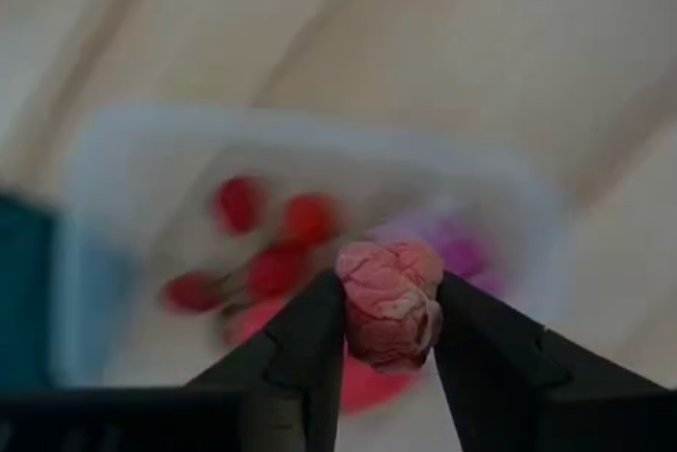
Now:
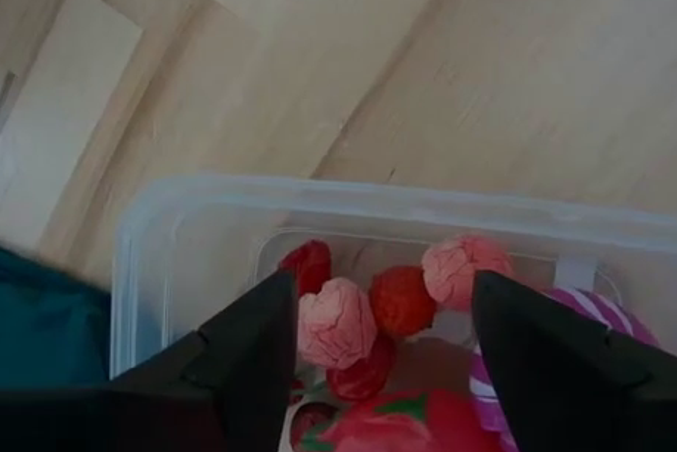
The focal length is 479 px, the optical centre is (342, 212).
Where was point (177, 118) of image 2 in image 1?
[125, 58]
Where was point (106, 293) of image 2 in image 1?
[55, 209]
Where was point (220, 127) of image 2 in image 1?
[163, 68]
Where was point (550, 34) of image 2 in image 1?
[432, 10]
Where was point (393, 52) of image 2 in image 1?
[310, 14]
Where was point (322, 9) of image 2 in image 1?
out of view
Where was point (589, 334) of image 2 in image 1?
on the gripper
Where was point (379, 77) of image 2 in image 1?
[299, 34]
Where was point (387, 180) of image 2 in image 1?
[301, 120]
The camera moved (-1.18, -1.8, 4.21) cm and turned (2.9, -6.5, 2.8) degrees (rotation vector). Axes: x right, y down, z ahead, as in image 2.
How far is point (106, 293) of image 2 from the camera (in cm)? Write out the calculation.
Same point in image 1: (55, 209)
Lens distortion: small
Without the rotation = (55, 209) rotated by (-2.9, 6.5, -2.8) degrees = (125, 245)
Shift in y = 245 − 293 = -48 px
Pixels from centre = 245 − 212 = 33 px
Depth = (focal length × move down − pixels from centre × move ahead) ÷ shift = (479 × (-1.8) − 33 × 4.21) ÷ (-48) = (-862.2 − 138.93) ÷ (-48) = -1001.13 ÷ (-48) = 20.9 cm
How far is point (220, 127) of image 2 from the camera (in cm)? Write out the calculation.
Same point in image 1: (163, 68)
Lens distortion: small
Without the rotation = (163, 68) rotated by (-2.9, 6.5, -2.8) degrees = (219, 106)
Shift in y = 106 − 127 = -21 px
Pixels from centre = 106 − 212 = -106 px
Depth = (focal length × move down − pixels from centre × move ahead) ÷ shift = (479 × (-1.8) − (-106) × 4.21) ÷ (-21) = (-862.2 − (-446.26)) ÷ (-21) = -415.94 ÷ (-21) = 19.8 cm
